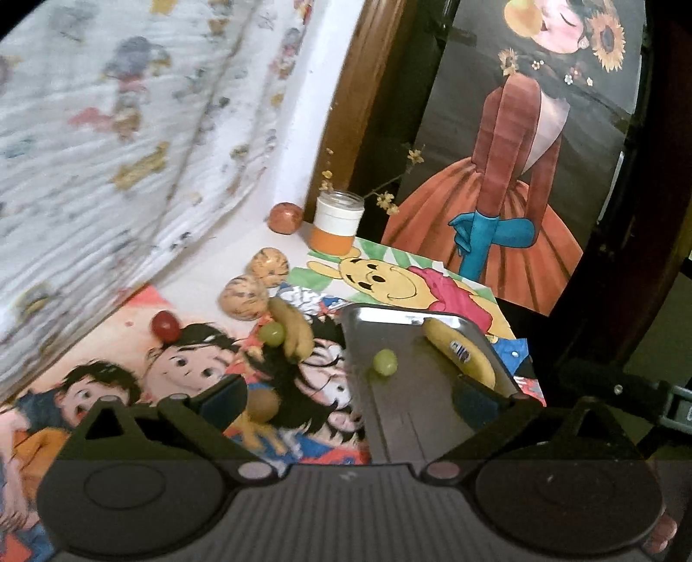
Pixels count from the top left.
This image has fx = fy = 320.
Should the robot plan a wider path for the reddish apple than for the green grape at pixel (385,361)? Yes
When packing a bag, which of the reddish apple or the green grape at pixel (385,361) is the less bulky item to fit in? The green grape
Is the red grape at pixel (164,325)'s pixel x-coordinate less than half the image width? Yes
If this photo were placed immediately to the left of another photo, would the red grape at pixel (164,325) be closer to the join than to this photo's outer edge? No
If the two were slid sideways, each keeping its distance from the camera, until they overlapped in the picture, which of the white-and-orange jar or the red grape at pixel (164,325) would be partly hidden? The white-and-orange jar
